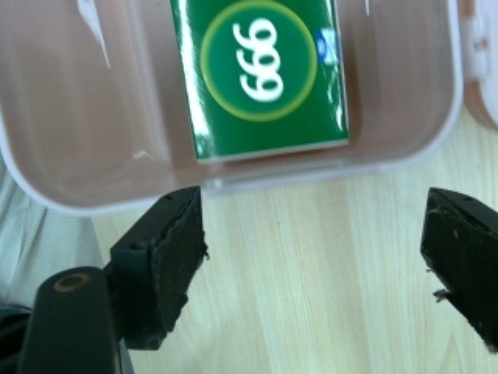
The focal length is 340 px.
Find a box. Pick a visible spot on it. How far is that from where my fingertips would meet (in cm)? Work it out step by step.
Where the fingertips would meet: at (309, 206), depth ≈ 11.2 cm
Box: at (259, 45), depth ≈ 15.4 cm
Forward = object depth - fingertip depth = 15.4 - 11.2 = 4.2 cm
Right of the fingertips ≈ -2.0 cm
Down from the fingertips ≈ -7.0 cm
Distance = √(forward² + right² + down²) = √(4.2² + (-2.0)² + (-7.0)²) = 8.4 cm
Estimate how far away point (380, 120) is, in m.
0.241
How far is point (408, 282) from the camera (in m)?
0.262
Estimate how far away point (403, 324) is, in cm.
26.8
